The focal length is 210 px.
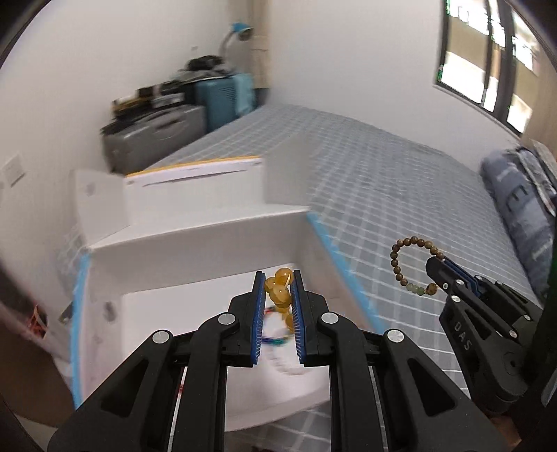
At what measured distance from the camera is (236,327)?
2.87 inches

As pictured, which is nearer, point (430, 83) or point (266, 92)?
point (430, 83)

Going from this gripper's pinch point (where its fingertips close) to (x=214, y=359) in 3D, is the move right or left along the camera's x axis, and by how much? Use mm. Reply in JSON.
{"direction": "left", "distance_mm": 19}

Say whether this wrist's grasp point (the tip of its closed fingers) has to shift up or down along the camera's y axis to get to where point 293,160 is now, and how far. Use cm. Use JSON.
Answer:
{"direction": "up", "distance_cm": 14.7}

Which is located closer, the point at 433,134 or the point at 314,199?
the point at 314,199

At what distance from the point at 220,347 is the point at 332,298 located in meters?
0.237

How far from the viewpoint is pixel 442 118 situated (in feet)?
2.636

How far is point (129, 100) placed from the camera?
61.7 centimetres

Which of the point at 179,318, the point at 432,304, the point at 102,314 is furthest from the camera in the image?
the point at 432,304

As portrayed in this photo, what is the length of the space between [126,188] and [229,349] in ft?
1.635

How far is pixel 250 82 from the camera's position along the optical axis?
1001 mm

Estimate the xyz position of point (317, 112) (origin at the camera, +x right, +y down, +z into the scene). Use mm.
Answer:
(230, -670, 1088)

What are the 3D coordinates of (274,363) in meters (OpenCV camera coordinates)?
(-0.004, 0.188, 0.255)

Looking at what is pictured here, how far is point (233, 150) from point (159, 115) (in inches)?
15.00

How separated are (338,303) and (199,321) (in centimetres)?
20.6

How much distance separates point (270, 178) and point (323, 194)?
0.182 metres

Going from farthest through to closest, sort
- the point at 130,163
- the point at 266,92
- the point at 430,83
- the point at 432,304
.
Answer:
the point at 266,92 → the point at 430,83 → the point at 130,163 → the point at 432,304

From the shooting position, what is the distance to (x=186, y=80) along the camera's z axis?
77.0 centimetres

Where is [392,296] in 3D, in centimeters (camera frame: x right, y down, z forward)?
(21.6, 12.7, 34.5)

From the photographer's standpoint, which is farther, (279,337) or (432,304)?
(432,304)

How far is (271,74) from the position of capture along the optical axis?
3.514 feet

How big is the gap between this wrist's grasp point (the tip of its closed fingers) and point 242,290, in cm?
22.5

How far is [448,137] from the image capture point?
2.774ft

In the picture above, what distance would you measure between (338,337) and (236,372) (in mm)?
249

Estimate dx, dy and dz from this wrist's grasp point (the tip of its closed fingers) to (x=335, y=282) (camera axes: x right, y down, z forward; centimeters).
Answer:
(7.3, 3.4, 12.8)

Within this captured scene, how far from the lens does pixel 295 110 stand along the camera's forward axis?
3.614 feet

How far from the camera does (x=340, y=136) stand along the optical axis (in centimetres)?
92.9
